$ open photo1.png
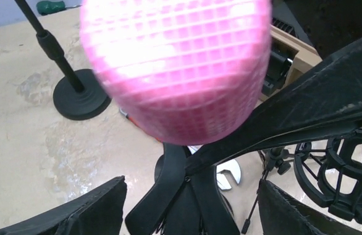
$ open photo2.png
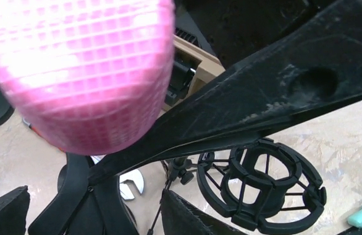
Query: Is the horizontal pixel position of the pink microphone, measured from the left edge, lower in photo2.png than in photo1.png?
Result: yes
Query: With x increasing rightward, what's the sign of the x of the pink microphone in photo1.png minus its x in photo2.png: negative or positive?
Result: positive
